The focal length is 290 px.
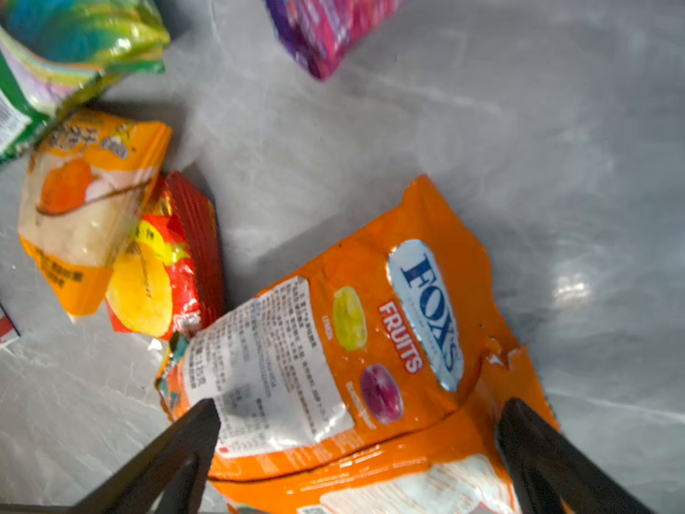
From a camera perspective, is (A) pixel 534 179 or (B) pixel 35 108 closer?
(A) pixel 534 179

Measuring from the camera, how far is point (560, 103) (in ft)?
0.270

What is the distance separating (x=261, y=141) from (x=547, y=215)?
11.1 cm

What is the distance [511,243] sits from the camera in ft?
0.321

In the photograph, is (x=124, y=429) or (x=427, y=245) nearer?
(x=427, y=245)

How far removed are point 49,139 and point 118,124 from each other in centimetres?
4.1

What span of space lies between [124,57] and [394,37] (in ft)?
0.322

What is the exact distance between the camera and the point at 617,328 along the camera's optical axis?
93 mm

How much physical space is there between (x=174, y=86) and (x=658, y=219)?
0.185 metres

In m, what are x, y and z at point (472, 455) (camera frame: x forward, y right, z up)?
(0.080, 0.037, -0.052)

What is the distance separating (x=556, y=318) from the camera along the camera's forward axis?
0.099 meters

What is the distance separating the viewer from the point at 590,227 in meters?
0.088

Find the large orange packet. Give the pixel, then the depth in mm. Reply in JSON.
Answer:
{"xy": [379, 333], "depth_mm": 83}

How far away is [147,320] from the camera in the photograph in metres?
0.143

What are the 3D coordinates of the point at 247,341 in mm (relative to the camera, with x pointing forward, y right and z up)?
(103, -33, -27)

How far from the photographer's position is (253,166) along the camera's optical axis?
0.126 metres

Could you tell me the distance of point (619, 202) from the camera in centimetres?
8.4

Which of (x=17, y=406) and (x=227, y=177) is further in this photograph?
(x=17, y=406)
